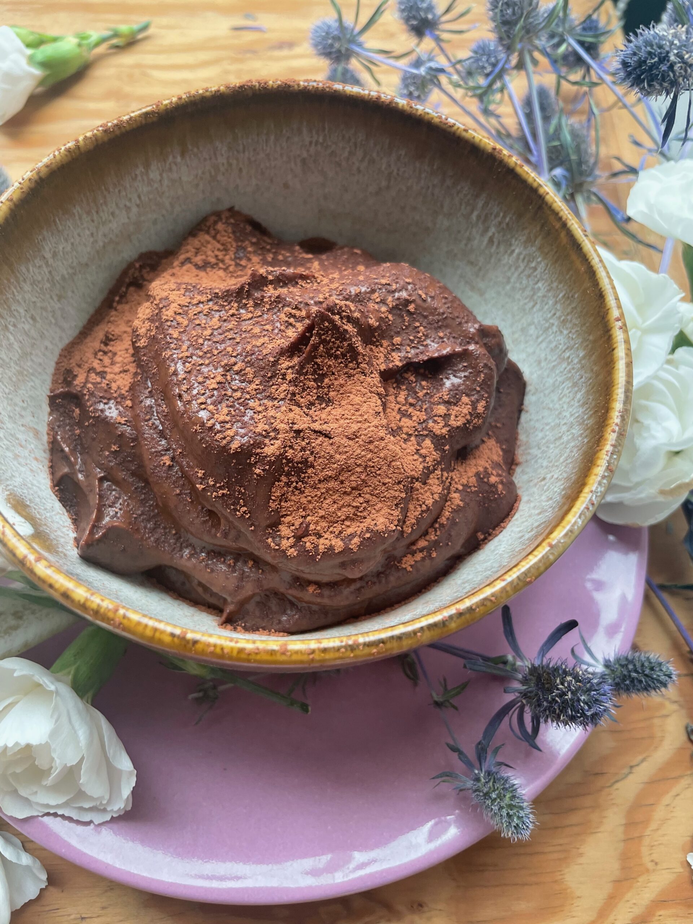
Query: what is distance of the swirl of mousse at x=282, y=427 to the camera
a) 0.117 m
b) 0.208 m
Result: b)
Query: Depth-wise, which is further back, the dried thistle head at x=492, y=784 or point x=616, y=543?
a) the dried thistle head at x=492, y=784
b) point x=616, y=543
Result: b)
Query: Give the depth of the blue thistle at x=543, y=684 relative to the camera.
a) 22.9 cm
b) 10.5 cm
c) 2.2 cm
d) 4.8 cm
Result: a)
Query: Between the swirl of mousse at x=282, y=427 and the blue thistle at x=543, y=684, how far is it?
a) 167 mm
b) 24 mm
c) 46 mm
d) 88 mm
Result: d)
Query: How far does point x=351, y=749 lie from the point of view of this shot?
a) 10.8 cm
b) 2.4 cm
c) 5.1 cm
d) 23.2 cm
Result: d)
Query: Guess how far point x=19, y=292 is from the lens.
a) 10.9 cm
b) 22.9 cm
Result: b)
